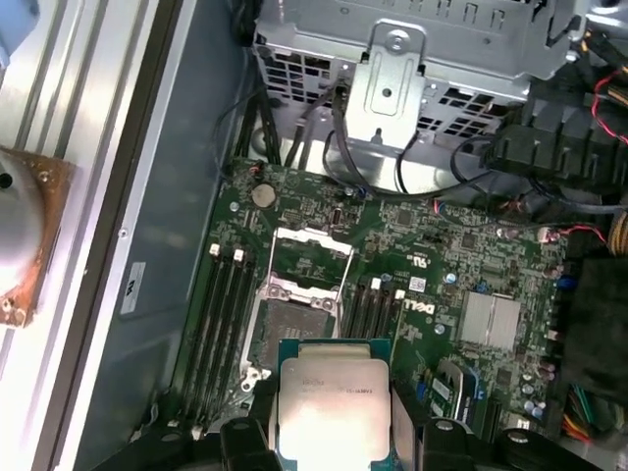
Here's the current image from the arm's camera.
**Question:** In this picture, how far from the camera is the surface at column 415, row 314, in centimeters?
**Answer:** 33.1cm.

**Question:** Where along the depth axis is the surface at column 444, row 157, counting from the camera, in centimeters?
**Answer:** 35.6cm.

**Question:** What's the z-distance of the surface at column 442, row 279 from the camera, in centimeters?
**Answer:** 33.3cm.

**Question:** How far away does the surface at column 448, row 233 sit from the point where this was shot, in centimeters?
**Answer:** 33.6cm.

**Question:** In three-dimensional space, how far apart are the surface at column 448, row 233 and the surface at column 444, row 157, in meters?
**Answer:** 0.072m.

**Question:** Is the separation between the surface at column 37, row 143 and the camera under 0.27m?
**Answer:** No.

